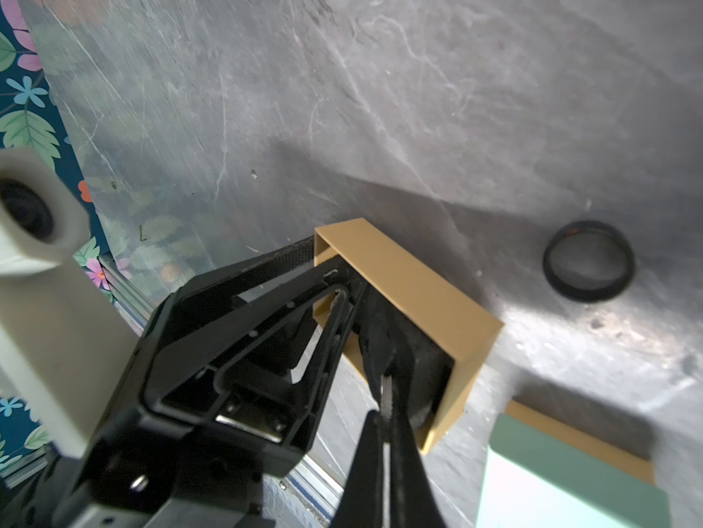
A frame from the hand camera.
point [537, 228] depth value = 9.3 centimeters
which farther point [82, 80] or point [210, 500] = Point [82, 80]
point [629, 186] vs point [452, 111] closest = Point [629, 186]
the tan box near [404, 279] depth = 11.3 centimeters
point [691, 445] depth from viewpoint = 8.6 centimeters
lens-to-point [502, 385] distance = 12.3 centimeters
